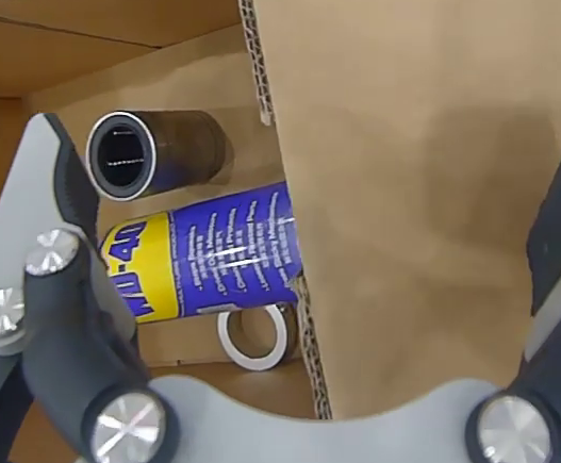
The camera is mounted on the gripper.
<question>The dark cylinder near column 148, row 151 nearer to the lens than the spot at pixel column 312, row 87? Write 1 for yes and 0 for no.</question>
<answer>0</answer>
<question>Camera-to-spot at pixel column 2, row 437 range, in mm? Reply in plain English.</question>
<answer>Maybe 89 millimetres.</answer>
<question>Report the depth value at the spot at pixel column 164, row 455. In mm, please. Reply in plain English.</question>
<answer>It's roughly 67 millimetres from the lens.</answer>
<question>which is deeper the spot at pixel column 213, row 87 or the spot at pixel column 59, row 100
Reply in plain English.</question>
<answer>I'd go with the spot at pixel column 59, row 100.</answer>
